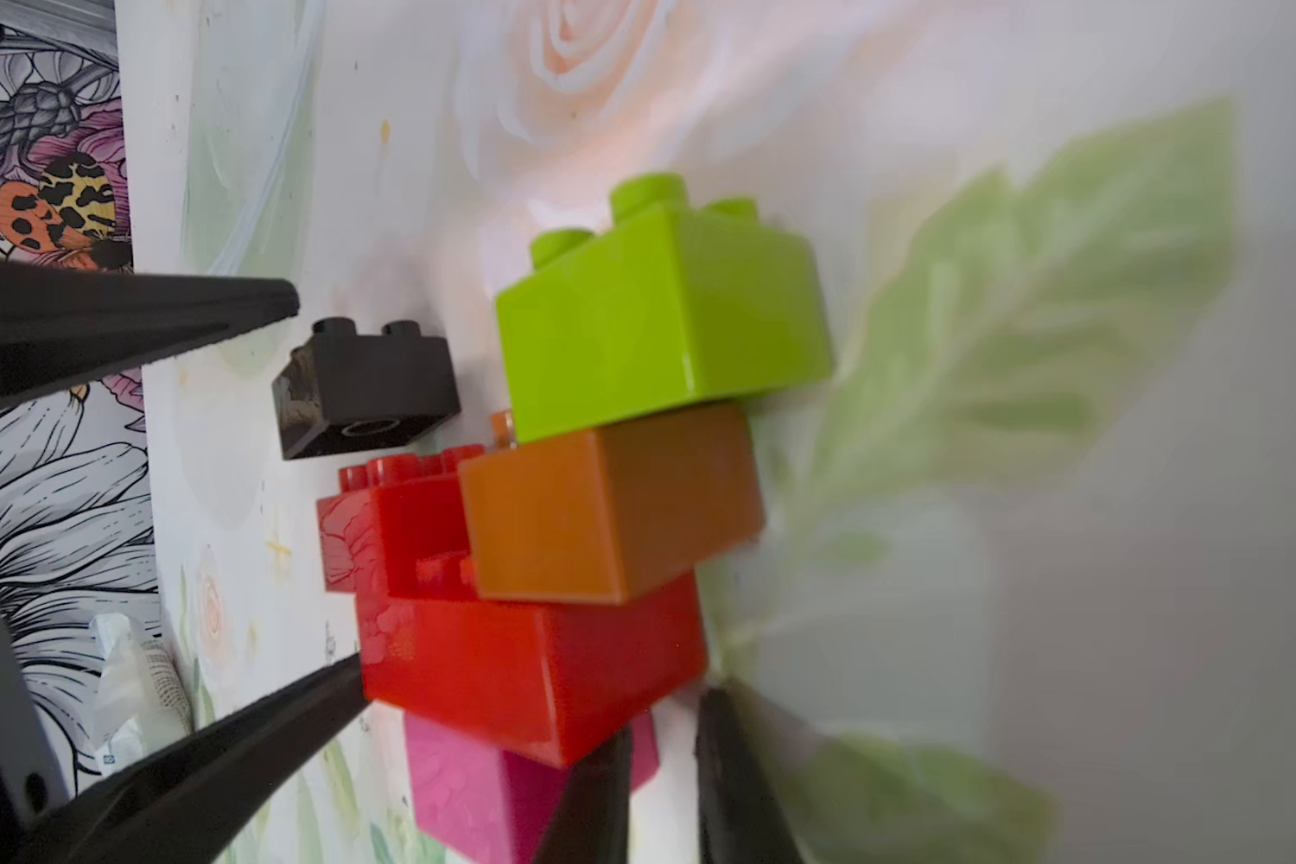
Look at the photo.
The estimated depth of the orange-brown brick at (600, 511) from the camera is 7.8 centimeters.
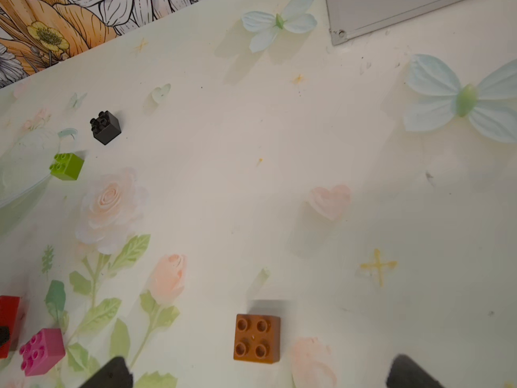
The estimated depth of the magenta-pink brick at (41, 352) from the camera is 27.4 centimeters.
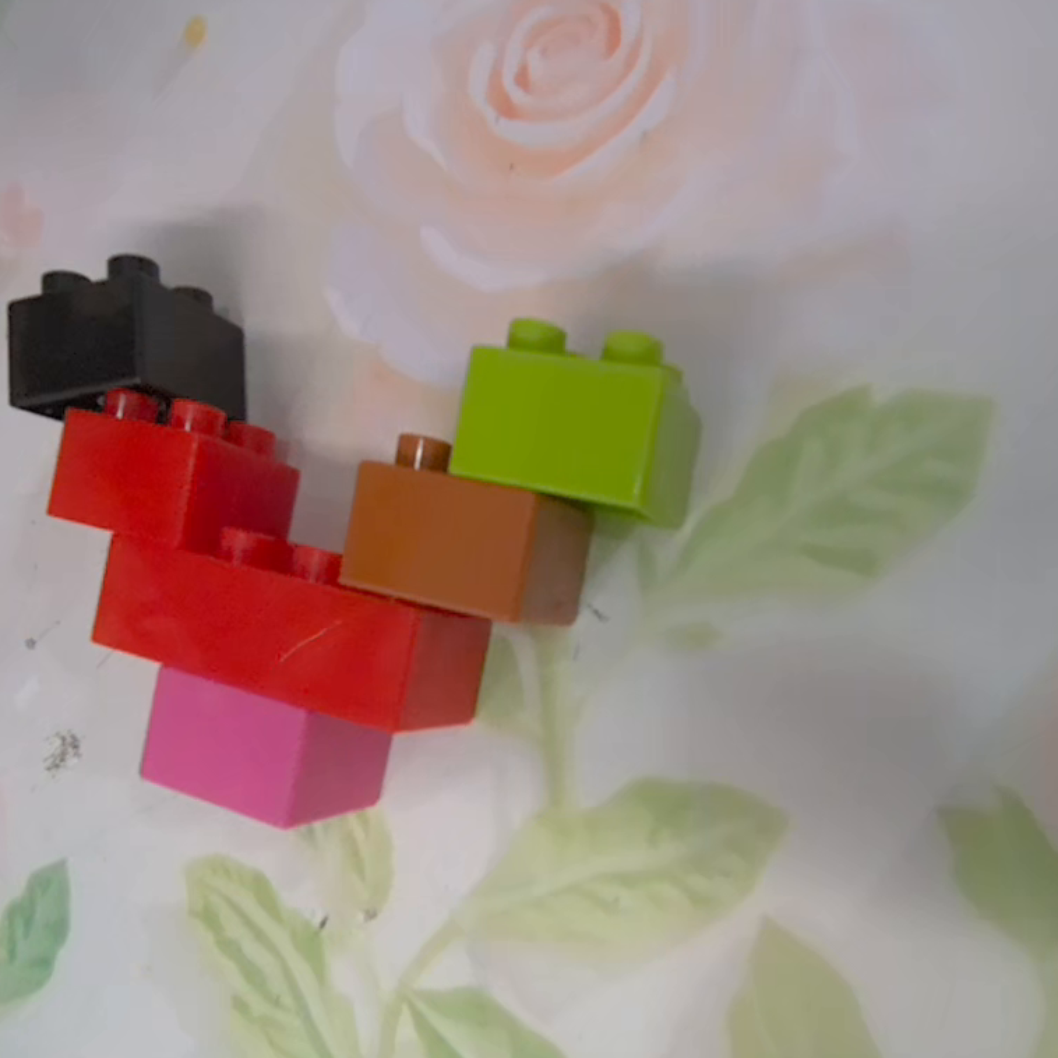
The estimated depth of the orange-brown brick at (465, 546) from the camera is 14.8 centimeters.
